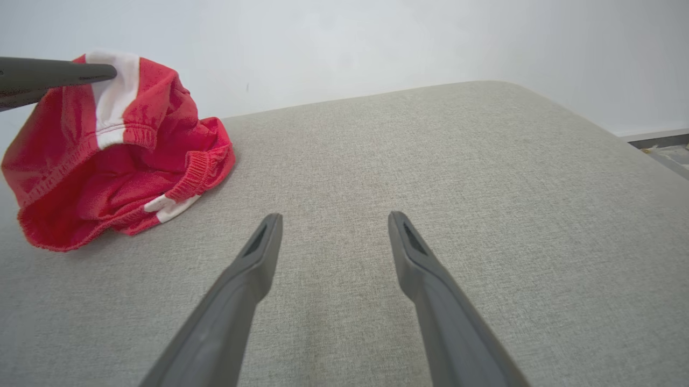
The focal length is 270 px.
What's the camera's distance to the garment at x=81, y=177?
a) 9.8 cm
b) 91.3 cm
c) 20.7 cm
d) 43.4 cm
c
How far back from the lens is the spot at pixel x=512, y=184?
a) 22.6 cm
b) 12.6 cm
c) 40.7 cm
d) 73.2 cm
a
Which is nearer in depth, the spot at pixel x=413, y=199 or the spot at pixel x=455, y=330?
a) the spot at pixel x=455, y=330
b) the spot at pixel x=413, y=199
a
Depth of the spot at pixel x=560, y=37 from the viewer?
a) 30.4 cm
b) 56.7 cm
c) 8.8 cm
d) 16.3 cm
b
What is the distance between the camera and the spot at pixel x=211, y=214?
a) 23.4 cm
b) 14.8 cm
a
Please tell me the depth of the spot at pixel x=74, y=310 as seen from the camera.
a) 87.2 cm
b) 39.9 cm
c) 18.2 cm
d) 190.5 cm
c
